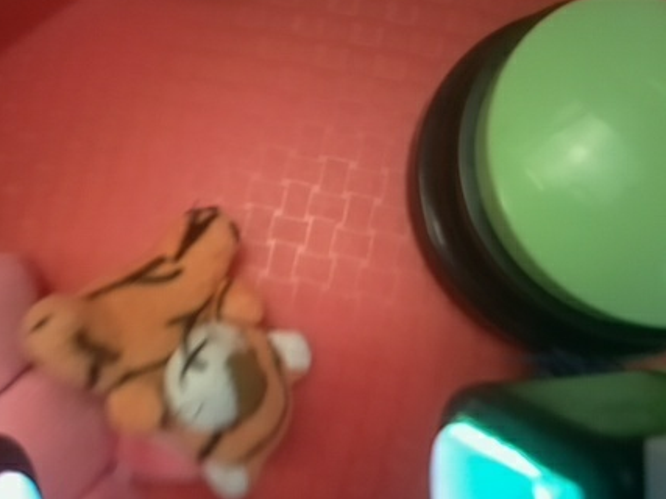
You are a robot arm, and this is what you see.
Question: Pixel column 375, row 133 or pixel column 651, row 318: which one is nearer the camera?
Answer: pixel column 651, row 318

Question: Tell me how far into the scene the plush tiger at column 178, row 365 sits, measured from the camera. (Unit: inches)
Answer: 4.0 inches

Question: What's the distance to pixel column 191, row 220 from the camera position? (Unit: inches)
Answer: 4.6 inches

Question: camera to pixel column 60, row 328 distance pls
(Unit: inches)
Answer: 3.5 inches

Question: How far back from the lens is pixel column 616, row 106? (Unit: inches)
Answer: 4.4 inches

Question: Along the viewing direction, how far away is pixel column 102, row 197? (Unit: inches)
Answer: 5.4 inches

